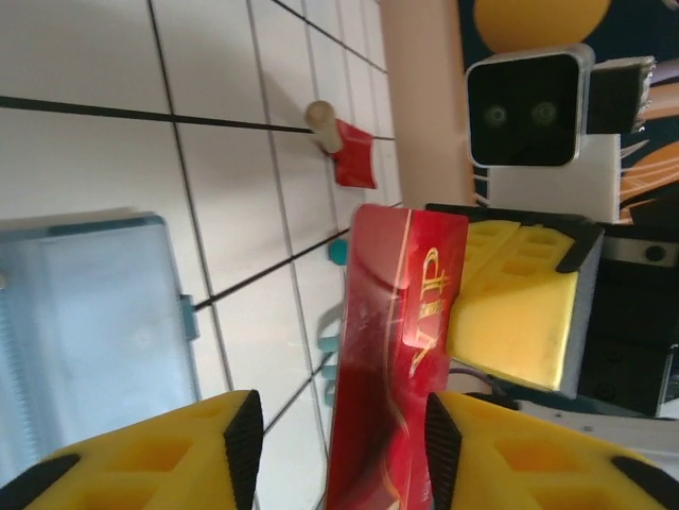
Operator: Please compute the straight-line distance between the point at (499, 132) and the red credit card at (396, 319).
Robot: 11.5 centimetres
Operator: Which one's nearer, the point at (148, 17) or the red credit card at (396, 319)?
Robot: the red credit card at (396, 319)
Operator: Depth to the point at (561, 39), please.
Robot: 61.5 centimetres
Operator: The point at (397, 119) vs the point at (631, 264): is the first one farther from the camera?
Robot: yes
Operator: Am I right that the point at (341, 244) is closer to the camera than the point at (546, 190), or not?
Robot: no
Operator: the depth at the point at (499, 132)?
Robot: 16.9 centimetres
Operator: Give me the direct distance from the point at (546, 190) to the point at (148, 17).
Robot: 20.6 centimetres
